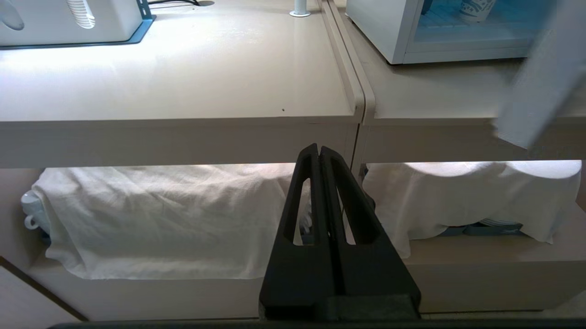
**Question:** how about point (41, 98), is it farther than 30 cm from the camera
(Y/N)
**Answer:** Y

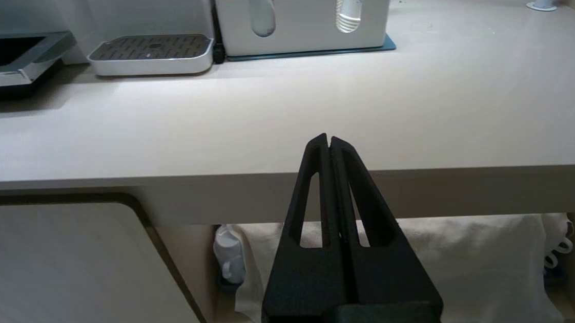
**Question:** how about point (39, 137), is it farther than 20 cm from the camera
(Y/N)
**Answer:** Y

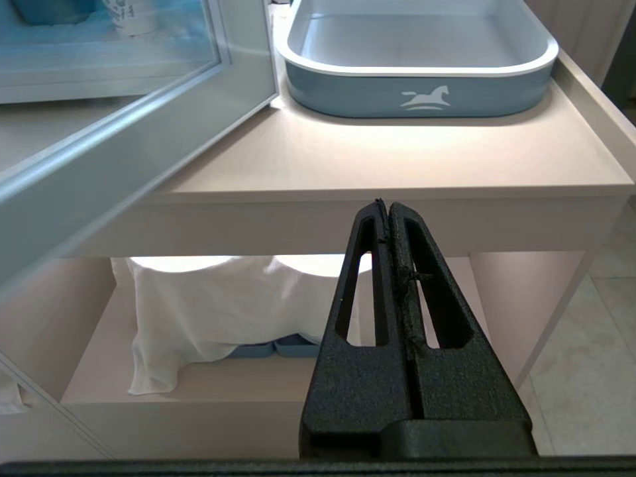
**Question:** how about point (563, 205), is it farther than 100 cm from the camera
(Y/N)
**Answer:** N

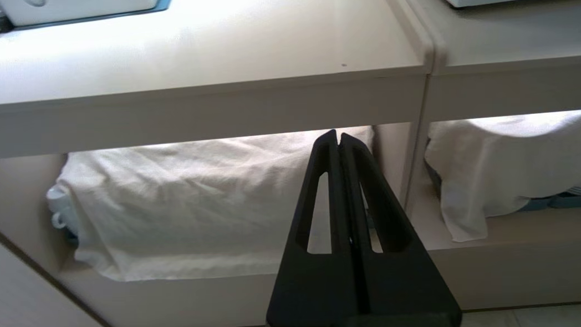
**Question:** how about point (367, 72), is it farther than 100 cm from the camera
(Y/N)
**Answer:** N

